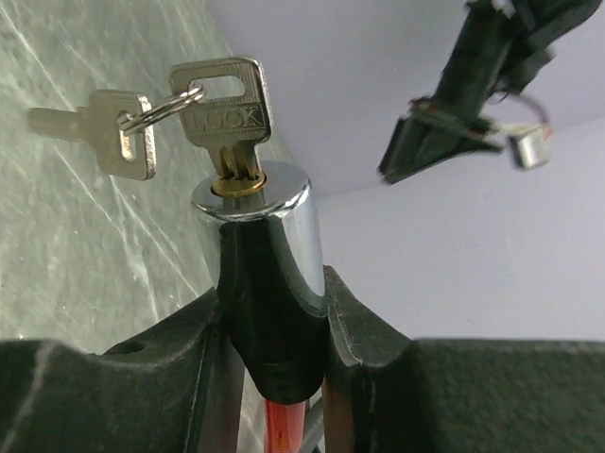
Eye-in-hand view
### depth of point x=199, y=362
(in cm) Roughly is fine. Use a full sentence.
Measured from the camera, point x=199, y=362 is 7 centimeters away.

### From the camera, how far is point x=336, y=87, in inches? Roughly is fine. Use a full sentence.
Relative to the camera, point x=336, y=87 sits at a depth of 25 inches.

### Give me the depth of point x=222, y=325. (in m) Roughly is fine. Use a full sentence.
The distance from the camera to point x=222, y=325 is 0.09 meters.

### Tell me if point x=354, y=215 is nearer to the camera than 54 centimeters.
No

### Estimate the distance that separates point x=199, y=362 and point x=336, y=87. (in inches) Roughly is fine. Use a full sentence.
Point x=199, y=362 and point x=336, y=87 are 24 inches apart.

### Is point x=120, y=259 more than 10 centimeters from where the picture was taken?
Yes

